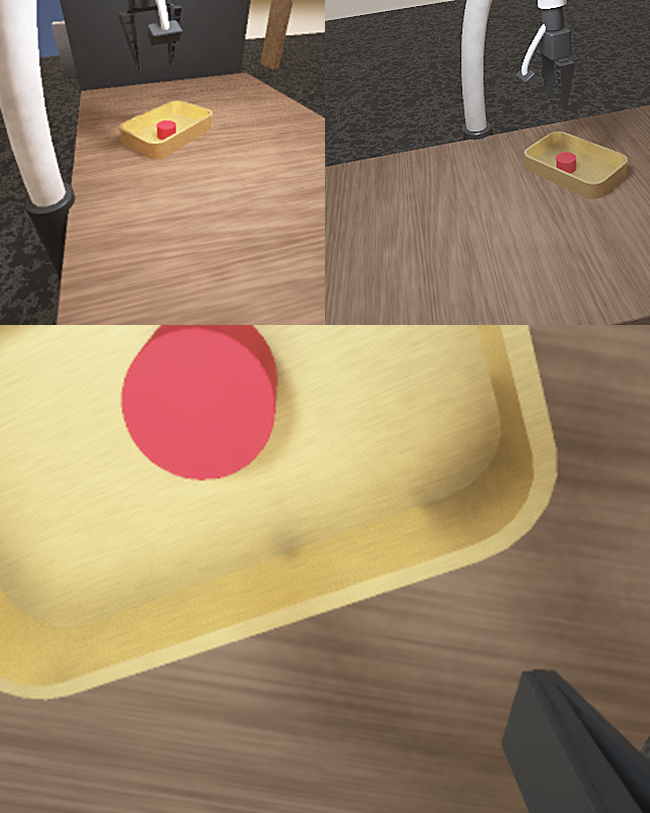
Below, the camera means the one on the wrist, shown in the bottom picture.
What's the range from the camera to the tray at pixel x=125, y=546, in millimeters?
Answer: It's roughly 288 mm from the lens.
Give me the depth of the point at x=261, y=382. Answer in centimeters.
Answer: Depth: 22.0 cm.
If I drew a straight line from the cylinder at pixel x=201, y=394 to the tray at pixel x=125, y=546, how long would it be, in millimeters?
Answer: About 95 mm apart.
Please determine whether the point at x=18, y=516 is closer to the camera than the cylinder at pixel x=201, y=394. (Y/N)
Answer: N
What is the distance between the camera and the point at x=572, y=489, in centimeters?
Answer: It's about 28.8 cm away.
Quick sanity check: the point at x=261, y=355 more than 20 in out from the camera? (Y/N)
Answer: N
